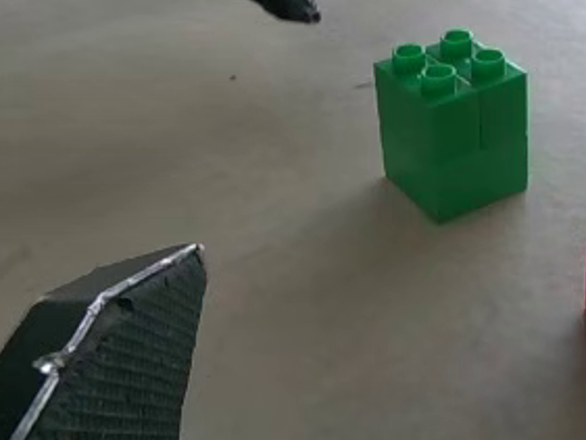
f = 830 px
How far does the spot at (449, 368) lie from the point of view of this shot in centimetres? Tell me briefly. Answer: It's about 17.7 cm away.
Depth estimate for the spot at (117, 395), please. (in centimetres) Tell me briefly. Answer: Roughly 7.9 cm from the viewpoint.
Need the farther of the spot at (432, 161) and the spot at (315, 395) from the camera. Tell me briefly. Answer: The spot at (432, 161) sits farther back.
